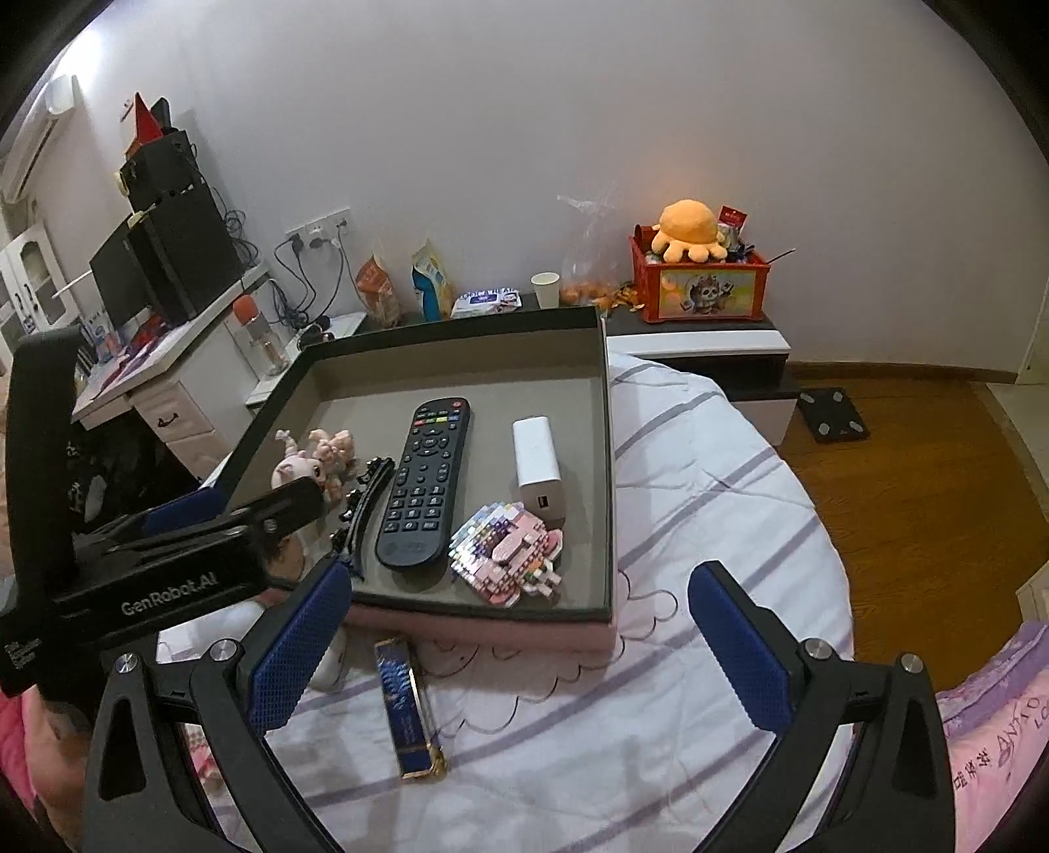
[INFO] depth to the white charger block @ <541, 487>: 22 cm.
[INFO] the white charger block @ <541, 487> actual length: 6 cm.
[INFO] breadth of the white charger block @ <541, 487>: 2 cm.
[INFO] the paper cup @ <548, 283> camera distance: 99 cm.
[INFO] viewer distance to the black remote @ <417, 520>: 24 cm.
